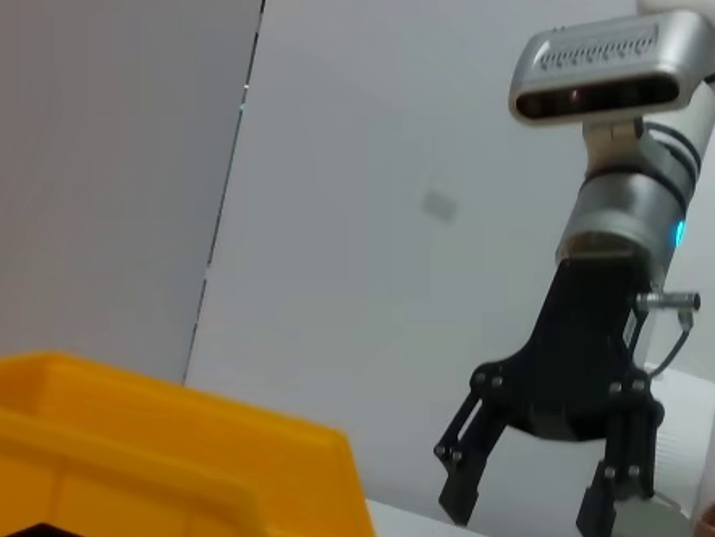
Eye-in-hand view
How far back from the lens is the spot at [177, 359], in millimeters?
Roughly 911 millimeters from the viewpoint.
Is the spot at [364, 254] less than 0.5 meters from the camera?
Nope.
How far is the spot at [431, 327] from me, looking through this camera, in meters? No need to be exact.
Looks like 0.88 meters.
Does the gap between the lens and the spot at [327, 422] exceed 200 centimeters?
Nope.
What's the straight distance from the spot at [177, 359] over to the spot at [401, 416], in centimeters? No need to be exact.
21 centimeters or so.
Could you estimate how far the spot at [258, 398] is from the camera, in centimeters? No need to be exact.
About 92 centimeters from the camera.
